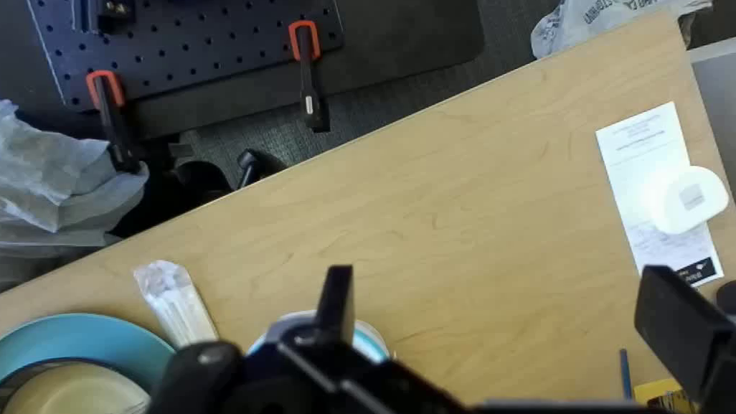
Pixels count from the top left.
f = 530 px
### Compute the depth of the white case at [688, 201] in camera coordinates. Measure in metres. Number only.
0.570

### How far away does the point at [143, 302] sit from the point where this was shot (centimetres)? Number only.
58.8

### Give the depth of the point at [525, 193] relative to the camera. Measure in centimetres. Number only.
58.6

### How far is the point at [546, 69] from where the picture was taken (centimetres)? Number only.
56.9

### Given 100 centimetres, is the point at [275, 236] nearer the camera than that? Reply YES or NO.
YES

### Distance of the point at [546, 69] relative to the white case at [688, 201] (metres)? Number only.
0.216

